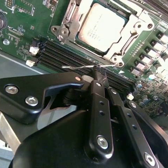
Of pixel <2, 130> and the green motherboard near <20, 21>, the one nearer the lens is pixel <2, 130>.
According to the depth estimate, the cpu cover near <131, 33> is 158 mm from the camera.
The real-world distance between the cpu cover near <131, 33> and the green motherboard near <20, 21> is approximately 131 mm.
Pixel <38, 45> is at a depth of 166 mm.
